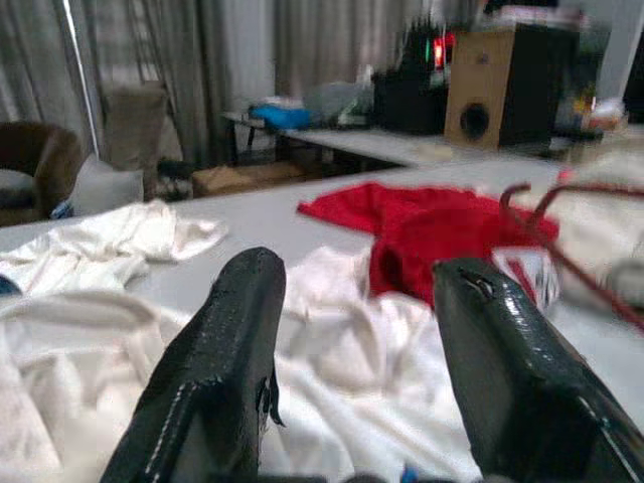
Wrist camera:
Point (568, 279) is farther from the camera than point (331, 422) by 21.5 cm.
For point (11, 324) versus point (611, 337), the deeper object is point (611, 337).
The z-distance from the camera to point (405, 442) is 22.3 cm.
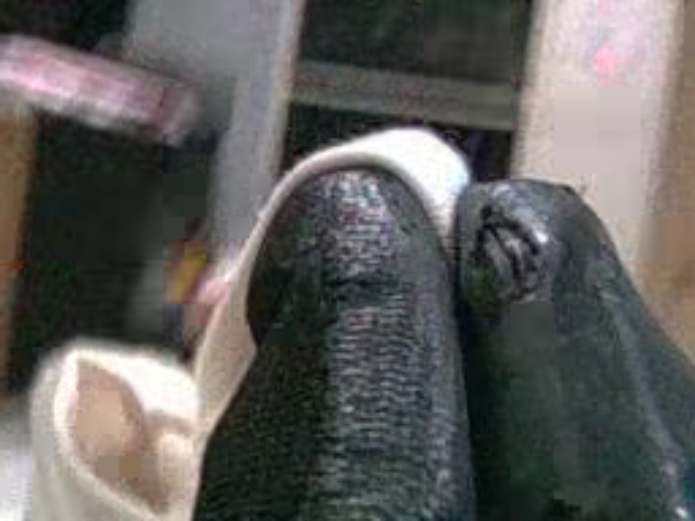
The z-distance from the camera to point (310, 364) is 6.8 cm.
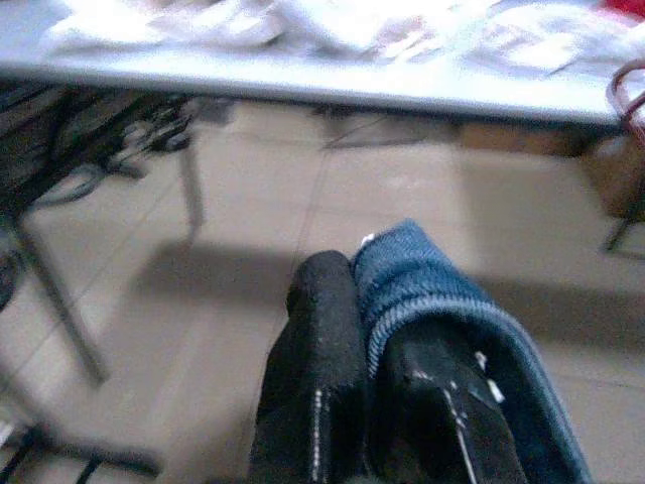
The z-distance from the camera to point (389, 467) is 6.3 cm.
